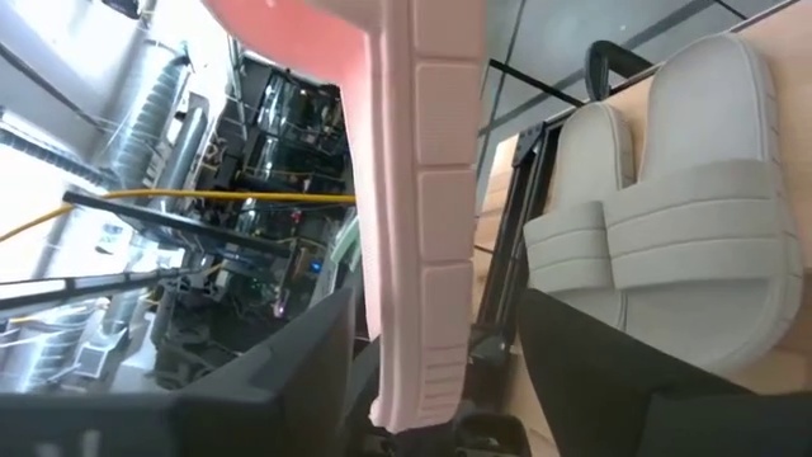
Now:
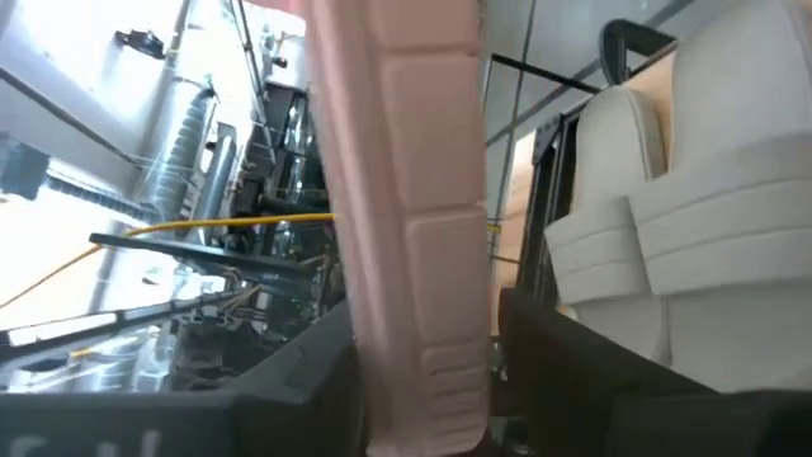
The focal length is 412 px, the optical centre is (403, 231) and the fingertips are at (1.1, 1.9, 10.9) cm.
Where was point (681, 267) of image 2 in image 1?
[642, 265]
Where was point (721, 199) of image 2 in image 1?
[680, 209]
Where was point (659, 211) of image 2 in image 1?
[626, 216]
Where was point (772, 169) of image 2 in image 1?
[723, 187]
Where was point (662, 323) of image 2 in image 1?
[621, 312]
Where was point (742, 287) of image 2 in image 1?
[690, 285]
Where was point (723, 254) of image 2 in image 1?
[678, 255]
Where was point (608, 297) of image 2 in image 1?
[577, 289]
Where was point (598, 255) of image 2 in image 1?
[570, 252]
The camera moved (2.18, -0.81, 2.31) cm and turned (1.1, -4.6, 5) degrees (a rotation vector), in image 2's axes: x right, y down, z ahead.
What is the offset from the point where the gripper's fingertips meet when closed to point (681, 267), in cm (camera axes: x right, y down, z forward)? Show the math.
Match in image 1: (642, 265)
Lens distortion: small
Corrected for the turn = (642, 265) rotated by (-1.1, 4.6, -5) degrees = (691, 251)
Disparity in y = 251 - 267 = -16 px
Pixels from centre = 251 - 231 = 20 px
Depth = (focal length × move down - pixels from centre × move ahead) / disparity = (412 × (-0.81) - 20 × 2.31) / (-16) = (-333.72 - 46.2) / (-16) = -379.92 / (-16) = 23.7 cm
Right of the camera ≈ 16.2 cm
Down from the camera ≈ 2.1 cm
From the fingertips = (right, down, depth) - fingertips = (16.2, 2.1, 23.7) - (1.1, 1.9, 10.9) = (15.1, 0.2, 12.8) cm
Between the fingers? no
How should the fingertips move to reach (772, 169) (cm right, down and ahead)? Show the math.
Match in image 1: (723, 187)
Lens distortion: small
Corrected for the turn = (723, 187) rotated by (-1.1, 4.6, -5) degrees = (773, 161)
Disparity in y = 161 - 169 = -8 px, too small to triangulate
Estimated depth ≈ 21.0 cm
Right of the camera ≈ 19.1 cm
Down from the camera ≈ -3.2 cm
From the fingertips = (right, down, depth) - fingertips = (19.1, -3.2, 21.0) - (1.1, 1.9, 10.9) = (18.0, -5.1, 10.1) cm
Between the fingers? no
